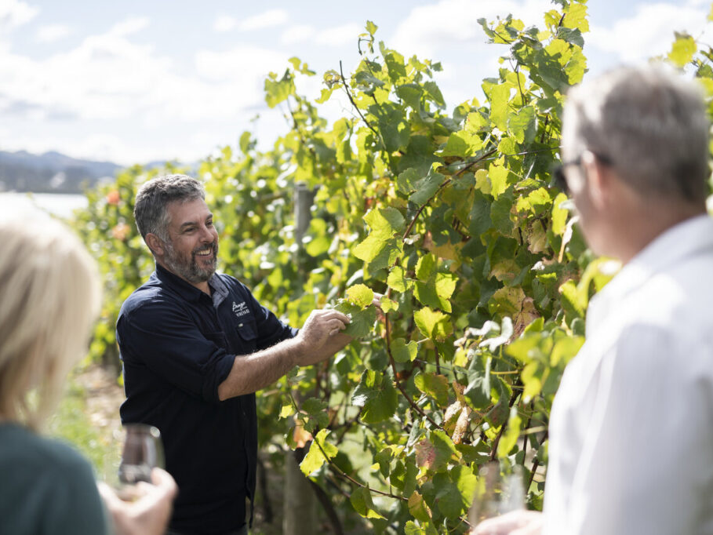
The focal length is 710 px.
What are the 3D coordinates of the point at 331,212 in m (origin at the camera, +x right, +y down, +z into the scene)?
(-0.12, -0.26, 3.36)

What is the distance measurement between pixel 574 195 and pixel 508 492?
0.55 meters

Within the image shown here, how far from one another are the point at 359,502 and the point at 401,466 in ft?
0.70

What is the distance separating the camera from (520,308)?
191cm

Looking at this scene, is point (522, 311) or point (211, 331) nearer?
point (522, 311)

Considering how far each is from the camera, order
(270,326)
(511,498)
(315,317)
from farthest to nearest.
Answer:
(270,326), (315,317), (511,498)

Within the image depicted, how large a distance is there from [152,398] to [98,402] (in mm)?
5887

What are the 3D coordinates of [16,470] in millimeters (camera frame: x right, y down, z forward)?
(-519, 309, 1077)

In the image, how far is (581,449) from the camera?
3.33ft

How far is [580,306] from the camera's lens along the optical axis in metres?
1.45

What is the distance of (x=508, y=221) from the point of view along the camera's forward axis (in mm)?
1964

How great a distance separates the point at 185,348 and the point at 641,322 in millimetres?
1654

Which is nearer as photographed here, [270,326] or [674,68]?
[674,68]

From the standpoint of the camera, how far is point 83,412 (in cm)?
739

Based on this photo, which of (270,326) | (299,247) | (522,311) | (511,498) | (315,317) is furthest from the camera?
(299,247)

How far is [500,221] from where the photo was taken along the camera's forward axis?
197 cm

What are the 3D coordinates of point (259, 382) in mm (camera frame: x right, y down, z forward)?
(-318, 376, 2314)

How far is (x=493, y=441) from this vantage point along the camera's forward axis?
1.89 m

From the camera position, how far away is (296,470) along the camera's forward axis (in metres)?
3.41

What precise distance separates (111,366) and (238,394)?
756 centimetres

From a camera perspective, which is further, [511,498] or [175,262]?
[175,262]

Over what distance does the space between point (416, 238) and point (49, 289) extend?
53.0 inches

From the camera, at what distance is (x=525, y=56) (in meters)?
1.95
